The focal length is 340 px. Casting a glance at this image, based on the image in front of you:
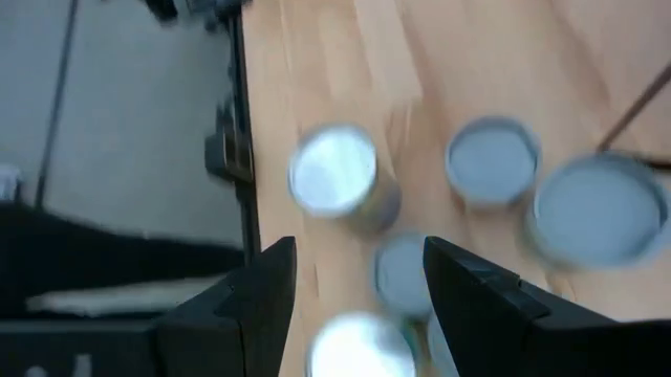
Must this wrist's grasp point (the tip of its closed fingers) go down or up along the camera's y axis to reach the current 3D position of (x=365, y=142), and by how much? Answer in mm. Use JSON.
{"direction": "up", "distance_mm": 52}

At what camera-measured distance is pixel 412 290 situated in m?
0.260

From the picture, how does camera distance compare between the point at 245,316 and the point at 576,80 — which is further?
the point at 576,80

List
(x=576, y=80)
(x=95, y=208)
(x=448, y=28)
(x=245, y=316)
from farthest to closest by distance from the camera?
(x=95, y=208), (x=448, y=28), (x=576, y=80), (x=245, y=316)

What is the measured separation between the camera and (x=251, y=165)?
368 mm

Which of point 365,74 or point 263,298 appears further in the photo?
point 365,74

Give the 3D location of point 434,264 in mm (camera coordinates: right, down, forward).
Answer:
(29, 21, 98)

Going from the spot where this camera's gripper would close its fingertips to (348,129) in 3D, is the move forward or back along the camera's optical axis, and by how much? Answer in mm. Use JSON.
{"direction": "forward", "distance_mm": 135}

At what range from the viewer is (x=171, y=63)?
165.4 cm

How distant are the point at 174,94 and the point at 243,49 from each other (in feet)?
4.339

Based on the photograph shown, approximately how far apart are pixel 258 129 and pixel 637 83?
355 mm

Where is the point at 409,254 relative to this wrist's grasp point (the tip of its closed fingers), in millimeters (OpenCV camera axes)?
(50, 32, 160)

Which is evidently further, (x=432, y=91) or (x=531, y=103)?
(x=432, y=91)

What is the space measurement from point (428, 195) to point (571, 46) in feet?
0.603

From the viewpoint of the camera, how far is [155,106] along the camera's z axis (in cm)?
159.4

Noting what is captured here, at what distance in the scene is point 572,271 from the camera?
25.1 cm

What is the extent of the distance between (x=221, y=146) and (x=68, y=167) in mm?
1830

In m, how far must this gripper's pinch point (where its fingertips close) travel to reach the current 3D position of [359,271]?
0.204

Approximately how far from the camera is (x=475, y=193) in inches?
9.46

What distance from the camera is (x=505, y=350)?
65 millimetres

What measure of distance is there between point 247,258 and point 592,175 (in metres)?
0.295

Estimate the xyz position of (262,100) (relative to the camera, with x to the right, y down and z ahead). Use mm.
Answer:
(-84, -109, 404)

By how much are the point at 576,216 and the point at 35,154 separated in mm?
2413

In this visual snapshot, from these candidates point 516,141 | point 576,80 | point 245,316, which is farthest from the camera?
point 576,80

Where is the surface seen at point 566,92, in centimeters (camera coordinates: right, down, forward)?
(20.1, -8.5, 29.0)

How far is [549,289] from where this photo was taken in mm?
254

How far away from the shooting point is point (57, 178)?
170.1 cm
